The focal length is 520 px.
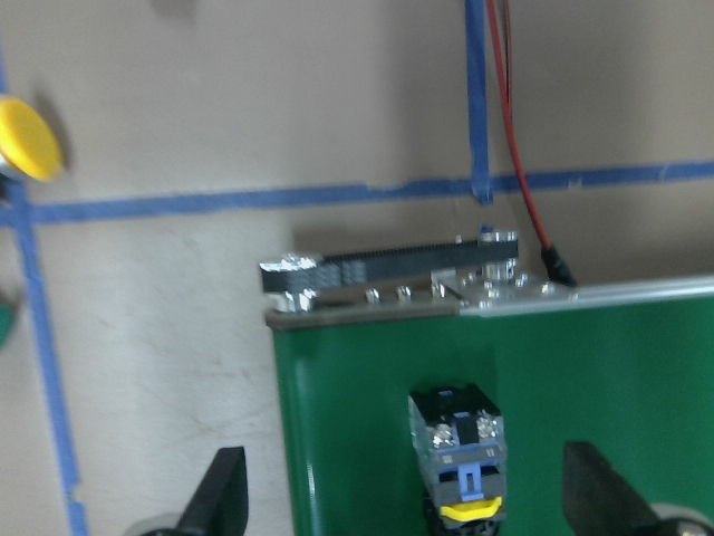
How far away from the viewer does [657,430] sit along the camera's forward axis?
23.9 centimetres

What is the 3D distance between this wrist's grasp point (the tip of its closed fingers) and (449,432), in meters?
0.052

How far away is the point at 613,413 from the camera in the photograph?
23.5 cm

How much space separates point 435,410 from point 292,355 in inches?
2.48

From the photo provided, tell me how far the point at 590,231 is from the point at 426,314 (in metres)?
0.135

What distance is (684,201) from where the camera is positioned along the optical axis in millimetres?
297

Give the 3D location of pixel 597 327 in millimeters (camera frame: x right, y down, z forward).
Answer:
(104, 25, 227)

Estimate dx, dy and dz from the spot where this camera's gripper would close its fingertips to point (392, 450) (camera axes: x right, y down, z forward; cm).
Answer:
(0.2, 2.2, 6.7)

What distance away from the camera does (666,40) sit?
28.0 centimetres

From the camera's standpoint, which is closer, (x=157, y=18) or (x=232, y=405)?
(x=157, y=18)

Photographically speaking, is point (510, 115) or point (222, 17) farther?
point (510, 115)

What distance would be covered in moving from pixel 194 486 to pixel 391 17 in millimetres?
277

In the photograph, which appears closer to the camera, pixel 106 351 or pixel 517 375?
pixel 517 375

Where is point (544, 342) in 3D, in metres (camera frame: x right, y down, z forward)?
(0.081, 0.032, 0.226)

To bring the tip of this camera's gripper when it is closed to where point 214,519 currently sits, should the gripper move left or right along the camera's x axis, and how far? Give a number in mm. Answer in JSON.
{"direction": "left", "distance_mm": 45}

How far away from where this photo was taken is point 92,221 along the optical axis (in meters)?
0.267

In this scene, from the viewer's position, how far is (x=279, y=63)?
263mm

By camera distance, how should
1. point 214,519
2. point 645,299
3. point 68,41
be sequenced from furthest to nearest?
1. point 68,41
2. point 645,299
3. point 214,519

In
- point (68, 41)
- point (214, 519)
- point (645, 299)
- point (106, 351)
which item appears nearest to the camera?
point (214, 519)

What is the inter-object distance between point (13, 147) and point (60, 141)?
0.103 feet

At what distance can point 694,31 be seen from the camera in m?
0.281

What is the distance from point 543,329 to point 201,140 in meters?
0.190

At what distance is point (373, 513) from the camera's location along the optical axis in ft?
0.758

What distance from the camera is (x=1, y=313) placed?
25.8 centimetres

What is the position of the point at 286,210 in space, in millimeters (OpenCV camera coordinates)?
(-39, -32, 275)

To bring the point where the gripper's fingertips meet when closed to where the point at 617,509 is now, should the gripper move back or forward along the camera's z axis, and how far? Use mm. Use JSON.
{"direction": "back", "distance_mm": 47}
